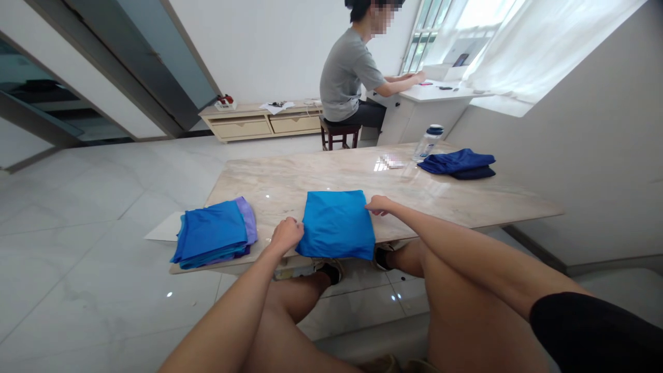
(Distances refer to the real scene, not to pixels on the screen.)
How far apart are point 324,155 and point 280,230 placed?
25.02 inches

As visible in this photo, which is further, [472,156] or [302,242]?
[472,156]

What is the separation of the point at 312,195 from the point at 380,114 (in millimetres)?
1140

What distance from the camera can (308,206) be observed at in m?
0.59

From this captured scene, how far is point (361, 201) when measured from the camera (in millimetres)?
619

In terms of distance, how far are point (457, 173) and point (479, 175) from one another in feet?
0.32

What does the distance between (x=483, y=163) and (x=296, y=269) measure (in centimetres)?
109.4

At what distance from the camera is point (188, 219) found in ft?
1.65

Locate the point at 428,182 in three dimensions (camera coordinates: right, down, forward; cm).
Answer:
(43.8, -2.6, 71.0)

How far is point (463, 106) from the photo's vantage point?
990mm

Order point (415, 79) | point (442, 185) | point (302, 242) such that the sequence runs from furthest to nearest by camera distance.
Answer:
point (415, 79) > point (442, 185) > point (302, 242)

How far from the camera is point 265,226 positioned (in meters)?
0.56

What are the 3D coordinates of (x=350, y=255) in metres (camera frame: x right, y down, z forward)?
(0.064, 0.262, 0.467)

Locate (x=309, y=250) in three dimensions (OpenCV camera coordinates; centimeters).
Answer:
(-5.4, 24.3, 46.2)

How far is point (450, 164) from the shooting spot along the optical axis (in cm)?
73.0

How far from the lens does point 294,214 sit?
0.59 m

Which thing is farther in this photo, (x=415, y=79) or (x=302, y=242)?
(x=415, y=79)

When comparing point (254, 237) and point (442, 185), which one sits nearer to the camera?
point (254, 237)

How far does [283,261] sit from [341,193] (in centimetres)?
52.0

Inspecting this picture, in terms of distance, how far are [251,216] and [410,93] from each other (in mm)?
1235

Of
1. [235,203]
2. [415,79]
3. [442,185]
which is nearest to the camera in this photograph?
[235,203]

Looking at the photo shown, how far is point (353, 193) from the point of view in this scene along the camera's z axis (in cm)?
65.2

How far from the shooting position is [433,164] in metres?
0.77
